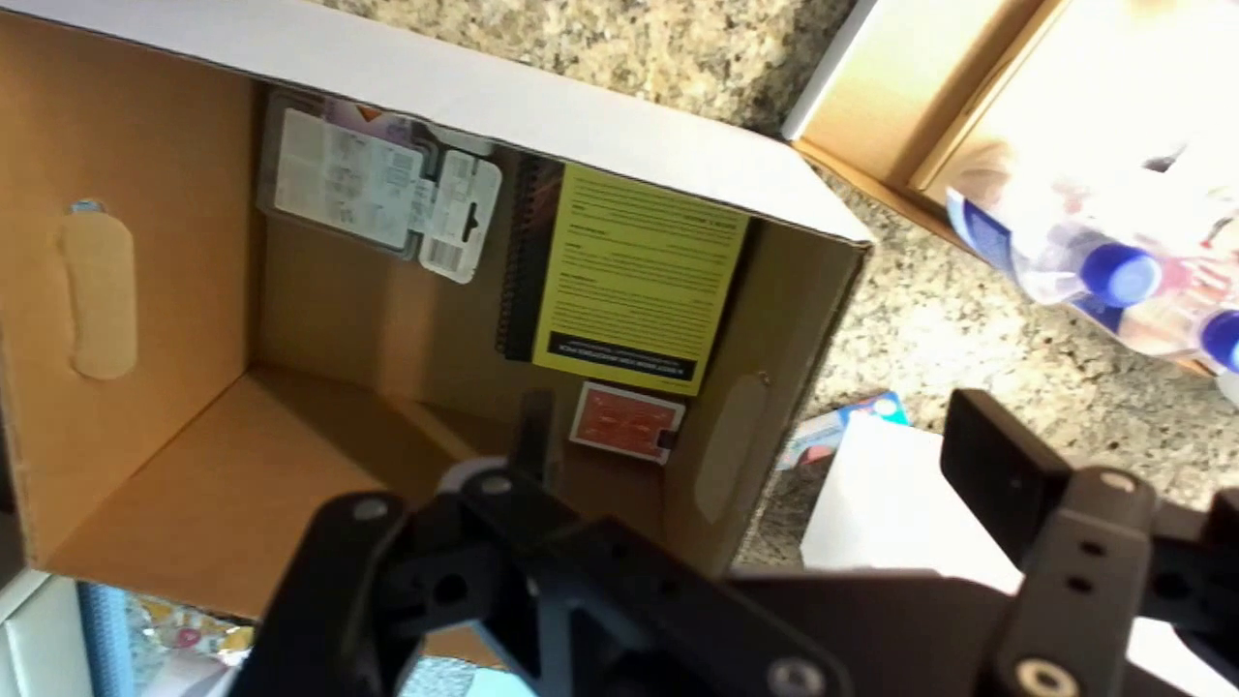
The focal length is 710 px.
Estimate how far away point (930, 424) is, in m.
0.641
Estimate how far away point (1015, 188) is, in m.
0.500
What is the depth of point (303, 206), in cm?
55.1
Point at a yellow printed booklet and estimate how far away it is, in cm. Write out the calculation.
Location: (639, 281)
Endpoints: (548, 262), (723, 310)
Size in the image = sqrt((723 - 548)^2 + (310 - 262)^2) = 181 px
Actual size: about 14.0 cm
Distance = focal length * actual size / size in the image = 710 * 14.0 / 181 = 54.9 cm
